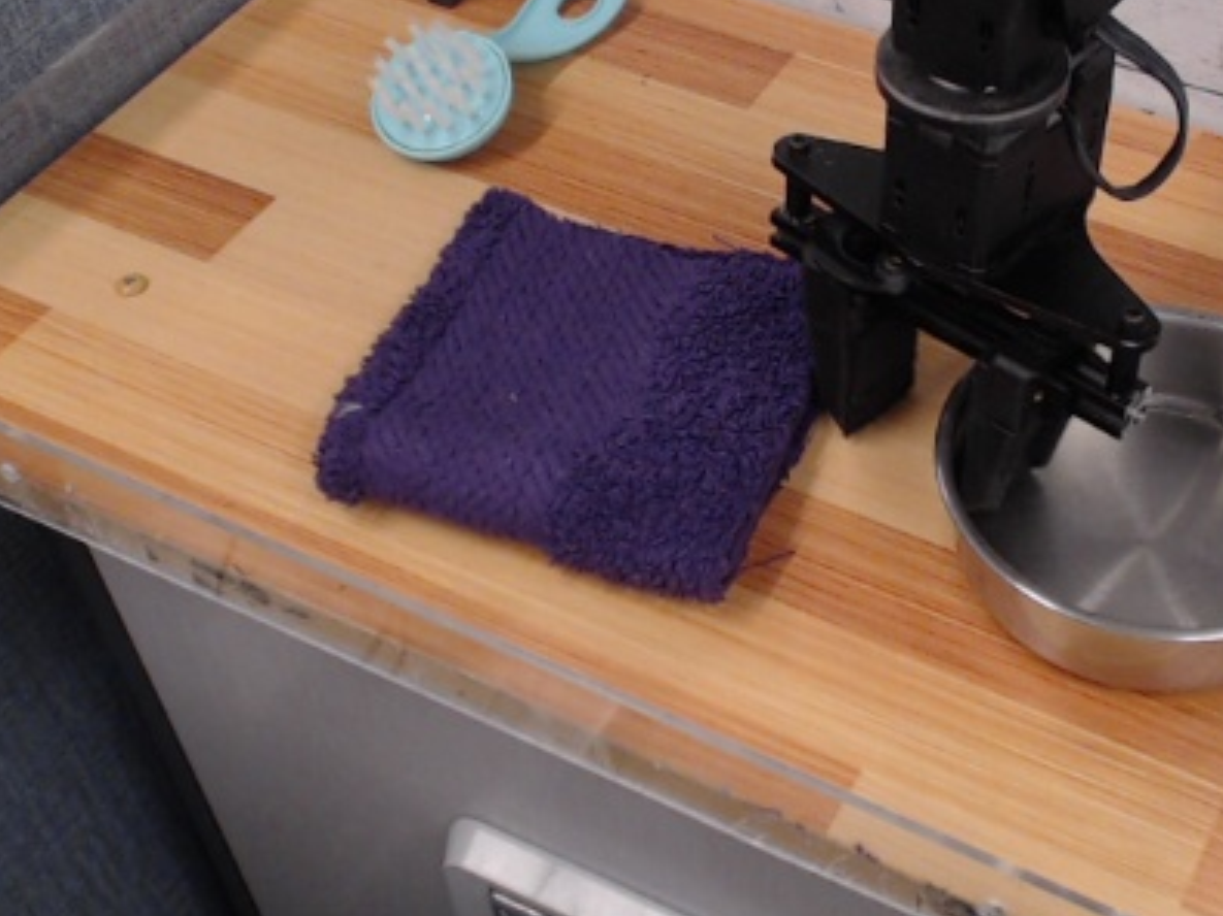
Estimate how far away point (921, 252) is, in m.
0.41
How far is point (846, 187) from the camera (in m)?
0.42
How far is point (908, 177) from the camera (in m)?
0.40
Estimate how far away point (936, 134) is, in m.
0.38
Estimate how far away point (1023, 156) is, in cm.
38.8
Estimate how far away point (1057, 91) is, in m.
0.38
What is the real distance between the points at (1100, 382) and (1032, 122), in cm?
6.3
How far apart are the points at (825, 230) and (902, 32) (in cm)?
7.8
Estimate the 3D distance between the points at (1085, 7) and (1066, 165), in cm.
4.9
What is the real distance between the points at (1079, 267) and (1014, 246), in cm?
1.5
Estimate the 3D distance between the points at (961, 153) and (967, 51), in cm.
2.3
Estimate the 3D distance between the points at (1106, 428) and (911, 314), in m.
0.05
